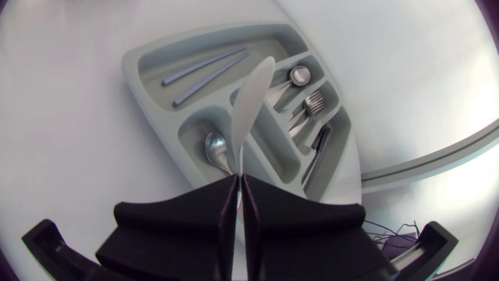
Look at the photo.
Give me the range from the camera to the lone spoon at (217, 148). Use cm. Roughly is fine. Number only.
19
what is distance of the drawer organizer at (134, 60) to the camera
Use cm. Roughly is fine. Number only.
14
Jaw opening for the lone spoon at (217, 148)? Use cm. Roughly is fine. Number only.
2
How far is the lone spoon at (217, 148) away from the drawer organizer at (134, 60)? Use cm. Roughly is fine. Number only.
13
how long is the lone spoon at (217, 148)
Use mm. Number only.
38
